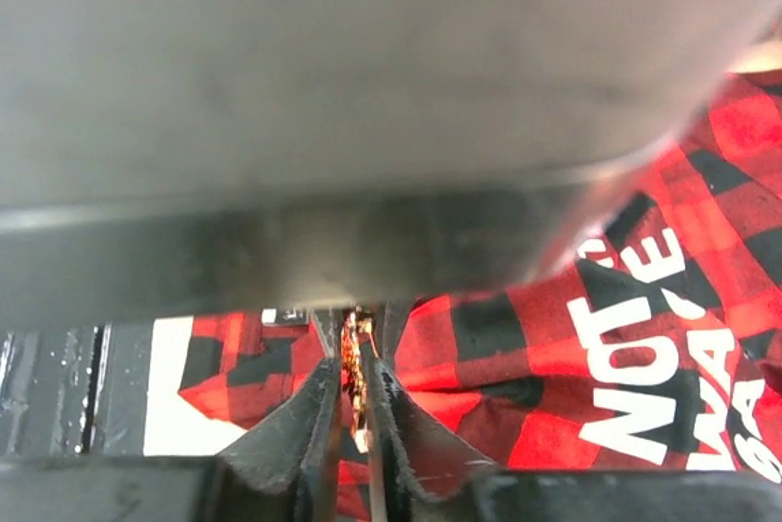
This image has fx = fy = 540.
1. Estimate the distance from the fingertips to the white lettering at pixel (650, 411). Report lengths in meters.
0.174
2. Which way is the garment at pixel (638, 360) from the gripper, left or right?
right
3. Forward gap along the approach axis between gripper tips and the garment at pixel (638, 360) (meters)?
0.055
